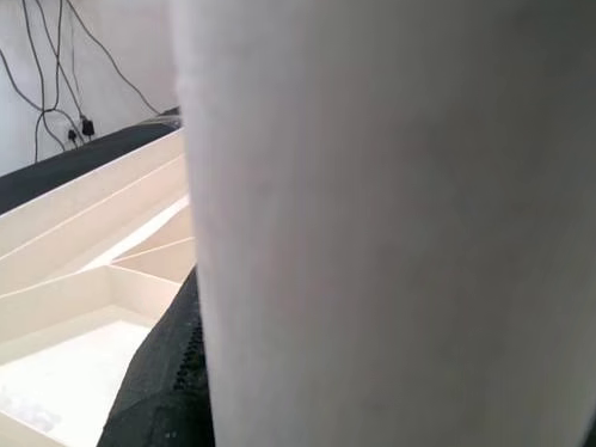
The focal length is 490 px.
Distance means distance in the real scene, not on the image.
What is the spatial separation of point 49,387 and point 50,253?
0.12m

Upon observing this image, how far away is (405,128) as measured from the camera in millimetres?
42

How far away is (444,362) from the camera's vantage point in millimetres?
53

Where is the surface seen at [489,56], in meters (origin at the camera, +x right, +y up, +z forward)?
(0.016, 0.014, 0.039)

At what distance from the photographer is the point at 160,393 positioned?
66 mm

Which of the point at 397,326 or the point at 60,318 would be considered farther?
the point at 60,318

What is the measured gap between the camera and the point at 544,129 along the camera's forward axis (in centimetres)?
4.1

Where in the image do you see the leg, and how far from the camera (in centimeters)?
(415, 198), 4.5 centimeters

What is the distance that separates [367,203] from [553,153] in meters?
0.02

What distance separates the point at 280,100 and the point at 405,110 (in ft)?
0.04

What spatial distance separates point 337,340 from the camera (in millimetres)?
54

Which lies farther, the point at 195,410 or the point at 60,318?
the point at 60,318

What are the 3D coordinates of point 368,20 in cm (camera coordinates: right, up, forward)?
(0.6, 1.7, 3.9)

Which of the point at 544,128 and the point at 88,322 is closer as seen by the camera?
the point at 544,128

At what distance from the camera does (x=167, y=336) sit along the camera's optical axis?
7.3 centimetres

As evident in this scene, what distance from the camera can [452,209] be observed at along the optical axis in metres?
0.04

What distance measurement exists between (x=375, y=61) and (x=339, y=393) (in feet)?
0.12

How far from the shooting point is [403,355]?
0.05m
